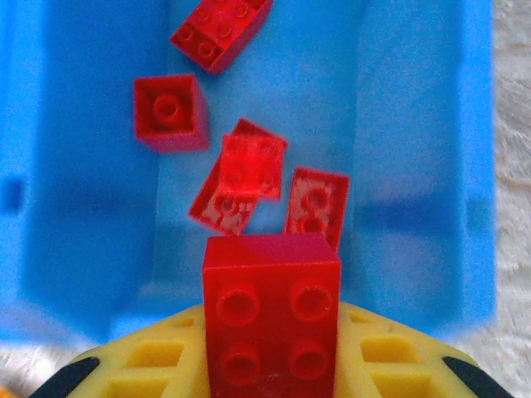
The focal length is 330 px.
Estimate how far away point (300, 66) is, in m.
0.211
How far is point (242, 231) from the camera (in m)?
0.203
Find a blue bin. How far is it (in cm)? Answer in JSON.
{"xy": [375, 87], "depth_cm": 17.7}
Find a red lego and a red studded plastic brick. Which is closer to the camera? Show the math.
Red lego: at (170, 104), depth ≈ 17.0 cm
Red studded plastic brick: at (271, 285), depth ≈ 6.7 cm
Comparison: 6.7 < 17.0
Answer: red studded plastic brick
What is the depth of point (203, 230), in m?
0.203
